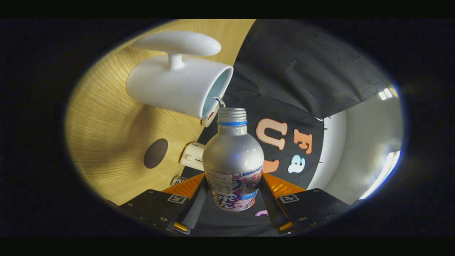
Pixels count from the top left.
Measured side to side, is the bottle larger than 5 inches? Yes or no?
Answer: no
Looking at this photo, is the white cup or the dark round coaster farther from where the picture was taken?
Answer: The dark round coaster is more distant.
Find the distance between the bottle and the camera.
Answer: Around 3.7 inches.
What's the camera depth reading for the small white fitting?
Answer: Maybe 20.0 inches.
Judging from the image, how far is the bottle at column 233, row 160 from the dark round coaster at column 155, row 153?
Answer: I'd say 9.6 inches.
